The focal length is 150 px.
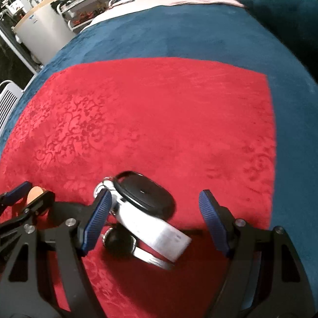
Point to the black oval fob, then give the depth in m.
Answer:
(145, 196), 0.121 m

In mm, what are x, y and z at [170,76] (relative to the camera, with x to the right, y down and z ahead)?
(17, -112, 181)

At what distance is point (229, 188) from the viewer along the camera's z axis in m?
0.12

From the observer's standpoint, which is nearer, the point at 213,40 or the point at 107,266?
the point at 107,266

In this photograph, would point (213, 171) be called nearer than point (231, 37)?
Yes

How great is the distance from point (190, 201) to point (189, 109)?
3.84 inches

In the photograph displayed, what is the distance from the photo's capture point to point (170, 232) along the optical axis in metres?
0.10

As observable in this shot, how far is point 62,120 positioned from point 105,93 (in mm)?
77

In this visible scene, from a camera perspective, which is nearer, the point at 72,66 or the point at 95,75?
the point at 95,75

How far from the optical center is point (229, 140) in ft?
0.45

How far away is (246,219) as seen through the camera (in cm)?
10.9

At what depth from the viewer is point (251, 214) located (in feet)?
0.36

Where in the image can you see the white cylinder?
(48,33)

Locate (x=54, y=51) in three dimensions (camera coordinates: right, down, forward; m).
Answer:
(-1.069, -1.119, 0.972)

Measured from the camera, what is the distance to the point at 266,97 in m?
0.15

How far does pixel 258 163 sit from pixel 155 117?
4.69 inches

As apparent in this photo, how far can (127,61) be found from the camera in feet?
0.70

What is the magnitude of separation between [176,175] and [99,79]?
0.20 metres

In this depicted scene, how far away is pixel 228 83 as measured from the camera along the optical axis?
0.16 meters
